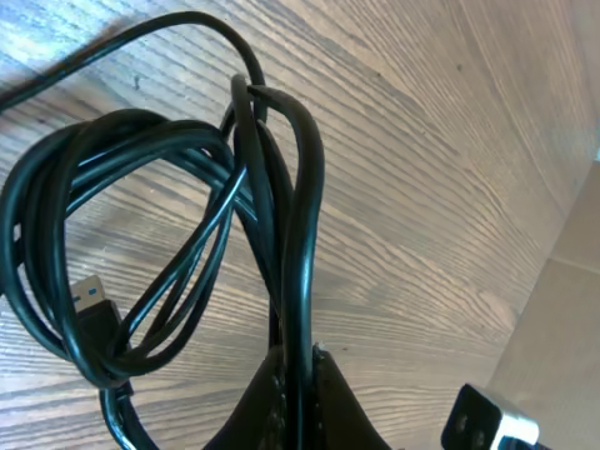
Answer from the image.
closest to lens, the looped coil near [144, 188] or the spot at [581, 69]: the looped coil near [144, 188]
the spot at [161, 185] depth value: 23.7 centimetres
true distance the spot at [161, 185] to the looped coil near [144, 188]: 1.0 centimetres
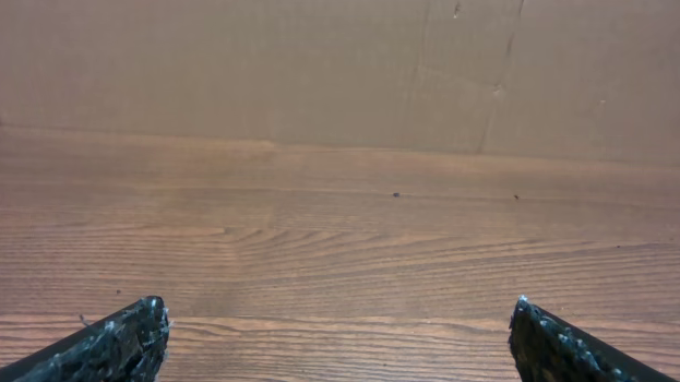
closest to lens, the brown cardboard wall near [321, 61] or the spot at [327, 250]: the spot at [327, 250]
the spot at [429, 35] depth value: 54.9 centimetres
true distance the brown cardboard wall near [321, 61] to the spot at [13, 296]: 46.3 centimetres
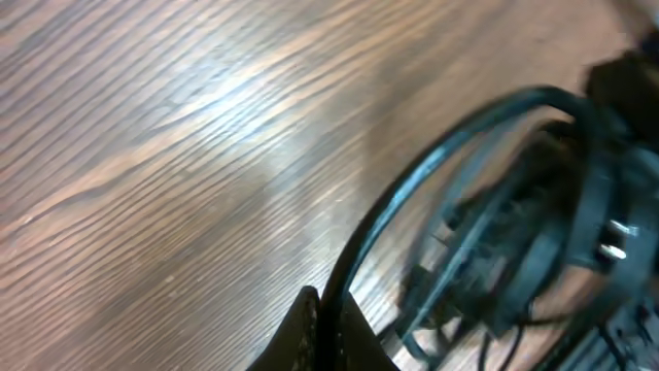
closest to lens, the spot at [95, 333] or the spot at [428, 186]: the spot at [95, 333]
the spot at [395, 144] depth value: 26.7 centimetres
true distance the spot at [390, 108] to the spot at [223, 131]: 12.8 centimetres
